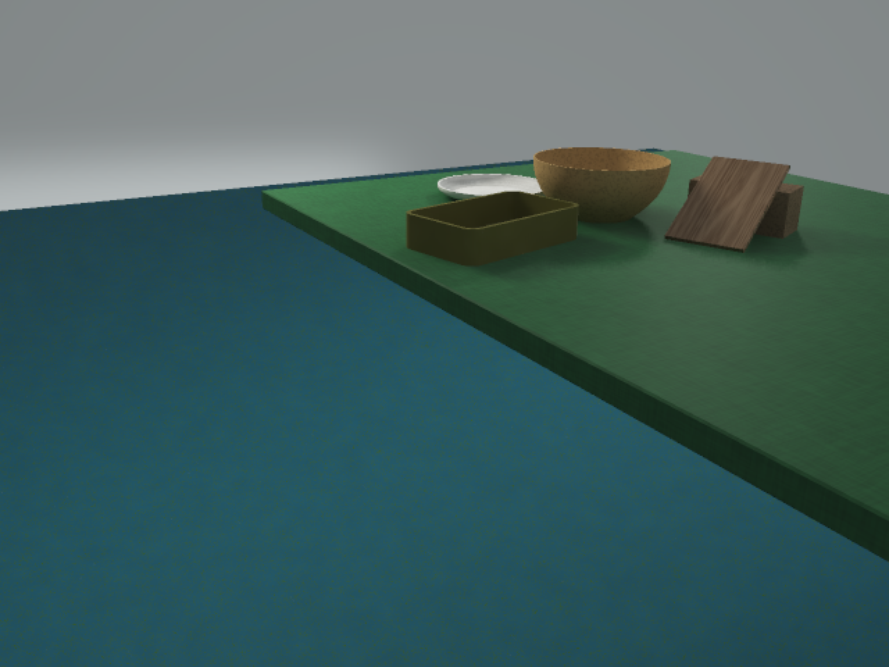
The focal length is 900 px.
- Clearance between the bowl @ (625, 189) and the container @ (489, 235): 3 centimeters
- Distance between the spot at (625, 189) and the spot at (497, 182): 33 centimeters
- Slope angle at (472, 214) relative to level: 90 degrees
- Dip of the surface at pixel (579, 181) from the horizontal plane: 80 degrees
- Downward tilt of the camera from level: 21 degrees
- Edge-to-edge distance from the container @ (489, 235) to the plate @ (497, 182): 8 centimeters
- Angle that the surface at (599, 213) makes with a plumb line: 44 degrees
